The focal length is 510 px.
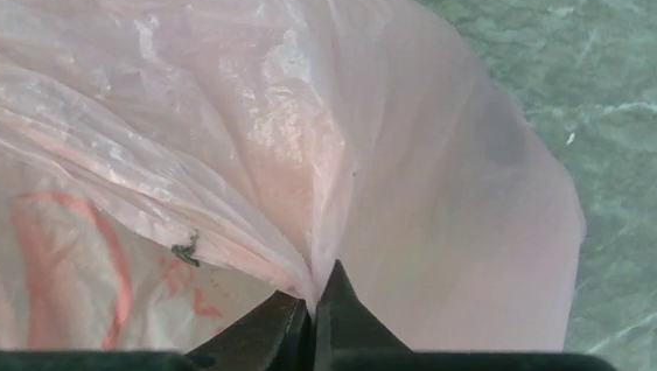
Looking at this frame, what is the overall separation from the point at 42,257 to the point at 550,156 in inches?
12.24

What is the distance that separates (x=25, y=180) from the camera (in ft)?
0.824

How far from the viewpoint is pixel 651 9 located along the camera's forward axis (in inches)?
13.29

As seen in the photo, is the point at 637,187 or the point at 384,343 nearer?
the point at 384,343

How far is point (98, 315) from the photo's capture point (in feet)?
0.855

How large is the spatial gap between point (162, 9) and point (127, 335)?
16.4 cm

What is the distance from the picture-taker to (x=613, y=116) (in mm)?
341

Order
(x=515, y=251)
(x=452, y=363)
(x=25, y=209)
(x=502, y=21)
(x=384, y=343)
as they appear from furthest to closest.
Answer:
(x=502, y=21) → (x=515, y=251) → (x=25, y=209) → (x=384, y=343) → (x=452, y=363)

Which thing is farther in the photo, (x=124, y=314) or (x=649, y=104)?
(x=649, y=104)

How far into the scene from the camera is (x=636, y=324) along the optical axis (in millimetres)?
351

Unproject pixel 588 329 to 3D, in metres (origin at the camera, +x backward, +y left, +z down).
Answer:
(-0.349, -0.185, 0.102)

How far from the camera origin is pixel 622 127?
342 millimetres

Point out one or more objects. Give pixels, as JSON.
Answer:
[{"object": "bag", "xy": [221, 148]}]

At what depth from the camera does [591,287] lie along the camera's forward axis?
0.347 metres

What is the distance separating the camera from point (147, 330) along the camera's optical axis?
0.263 m

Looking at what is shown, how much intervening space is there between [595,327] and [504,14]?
0.741ft

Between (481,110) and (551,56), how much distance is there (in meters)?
0.069

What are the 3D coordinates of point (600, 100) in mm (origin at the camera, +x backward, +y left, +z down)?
(-340, -185, -57)
